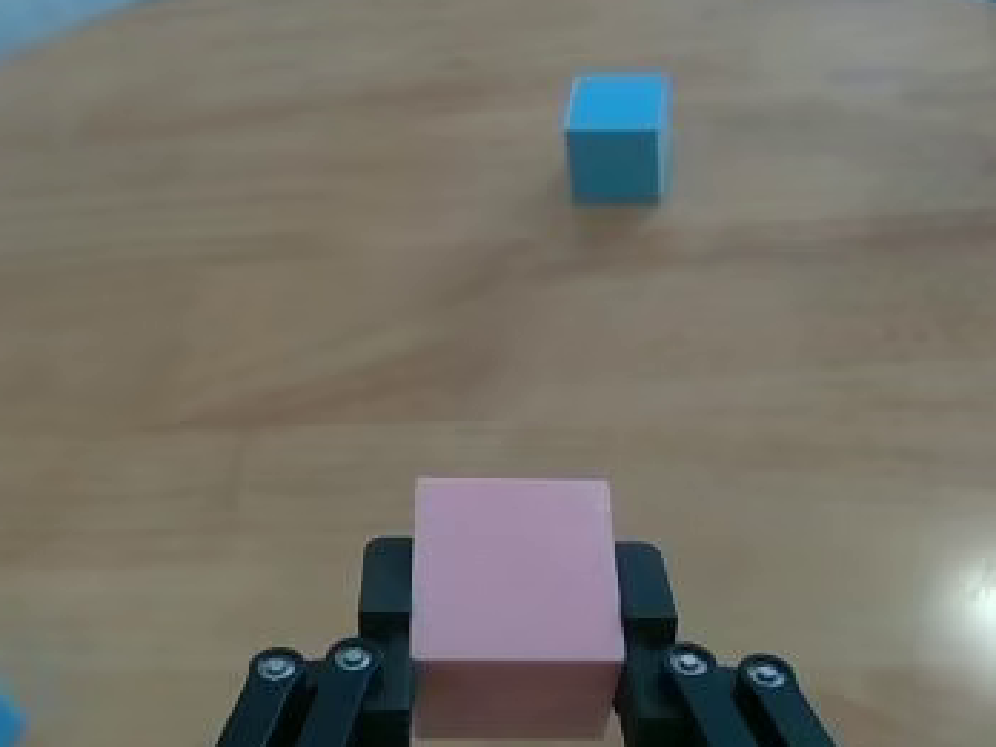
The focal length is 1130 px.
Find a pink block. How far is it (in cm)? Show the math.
Location: (516, 585)
Endpoints: (518, 479), (518, 736)
Size in pixels = 736 - 479 = 257 px
Actual size ≈ 3.7 cm
Distance from the camera = focal length · actual size / size in pixels = 1130 · 3.7 / 257 = 16.3 cm
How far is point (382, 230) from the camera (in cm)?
38.1
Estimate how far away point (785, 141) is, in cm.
37.9
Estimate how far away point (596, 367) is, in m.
0.32
